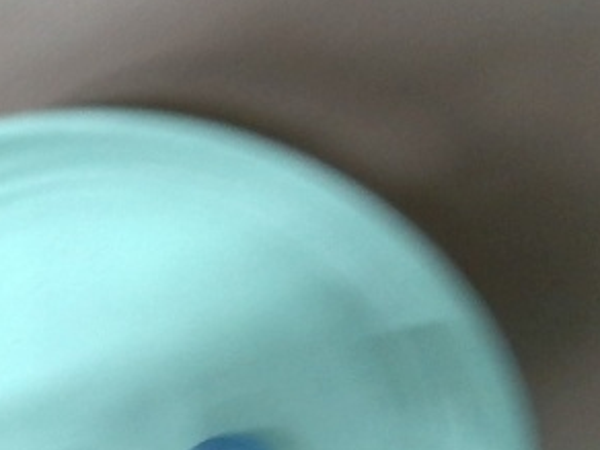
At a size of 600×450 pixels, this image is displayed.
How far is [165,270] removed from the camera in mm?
188

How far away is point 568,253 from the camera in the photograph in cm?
19.4

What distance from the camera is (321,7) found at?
17.5 centimetres

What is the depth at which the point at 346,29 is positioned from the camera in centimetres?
17.6

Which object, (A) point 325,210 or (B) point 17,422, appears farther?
(B) point 17,422

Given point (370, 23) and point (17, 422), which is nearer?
point (370, 23)

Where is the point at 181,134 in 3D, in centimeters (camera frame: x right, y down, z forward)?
(-2.4, -1.8, 15.7)

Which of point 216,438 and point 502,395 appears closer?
point 502,395

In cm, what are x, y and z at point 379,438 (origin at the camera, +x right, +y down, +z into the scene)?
(2.0, 5.4, 20.2)

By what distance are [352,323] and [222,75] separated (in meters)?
0.065

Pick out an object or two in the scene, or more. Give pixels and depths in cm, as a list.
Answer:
- green plate (50, 286): 18.9 cm

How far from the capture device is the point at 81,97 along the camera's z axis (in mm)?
179

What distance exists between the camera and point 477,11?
0.176 metres

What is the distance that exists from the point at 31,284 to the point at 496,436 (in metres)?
0.115

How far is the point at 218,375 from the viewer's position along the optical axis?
0.197 meters

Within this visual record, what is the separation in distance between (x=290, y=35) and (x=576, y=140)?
67mm

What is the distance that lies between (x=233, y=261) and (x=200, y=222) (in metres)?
0.012

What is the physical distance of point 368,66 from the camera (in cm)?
17.9
